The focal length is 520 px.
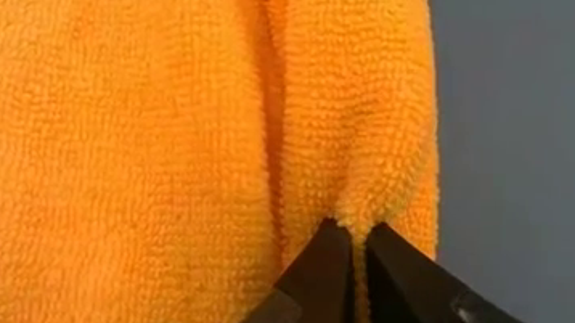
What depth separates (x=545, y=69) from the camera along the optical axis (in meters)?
0.160

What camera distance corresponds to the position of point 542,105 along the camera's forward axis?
154 mm

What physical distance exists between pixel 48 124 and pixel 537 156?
12.8 centimetres

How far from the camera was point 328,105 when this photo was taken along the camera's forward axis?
109 mm

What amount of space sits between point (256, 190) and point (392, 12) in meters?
0.049

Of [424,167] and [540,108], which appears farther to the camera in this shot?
[540,108]

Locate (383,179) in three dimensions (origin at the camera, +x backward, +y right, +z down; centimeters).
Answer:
(-10.0, 1.9, 0.3)

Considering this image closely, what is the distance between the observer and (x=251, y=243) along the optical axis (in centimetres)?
11.2

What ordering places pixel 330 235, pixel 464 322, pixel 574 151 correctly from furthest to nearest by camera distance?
pixel 574 151, pixel 330 235, pixel 464 322

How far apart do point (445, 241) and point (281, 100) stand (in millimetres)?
54

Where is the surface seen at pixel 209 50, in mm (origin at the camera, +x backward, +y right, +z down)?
(-125, -18, -27)

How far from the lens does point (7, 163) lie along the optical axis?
0.109 meters

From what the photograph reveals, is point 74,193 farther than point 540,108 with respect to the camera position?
No

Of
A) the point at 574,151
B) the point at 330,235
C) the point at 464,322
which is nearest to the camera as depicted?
the point at 464,322

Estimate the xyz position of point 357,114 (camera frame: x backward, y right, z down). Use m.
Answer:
(-0.106, 0.014, -0.010)

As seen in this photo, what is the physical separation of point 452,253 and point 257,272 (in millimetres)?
51

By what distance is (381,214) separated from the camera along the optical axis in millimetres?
99

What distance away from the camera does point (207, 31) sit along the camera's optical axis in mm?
127

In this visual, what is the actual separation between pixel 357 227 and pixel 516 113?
0.079 meters

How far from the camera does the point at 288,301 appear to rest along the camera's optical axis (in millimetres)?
71

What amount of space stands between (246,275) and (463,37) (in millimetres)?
97

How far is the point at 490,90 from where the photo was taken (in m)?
0.150

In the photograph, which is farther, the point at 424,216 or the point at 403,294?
the point at 424,216
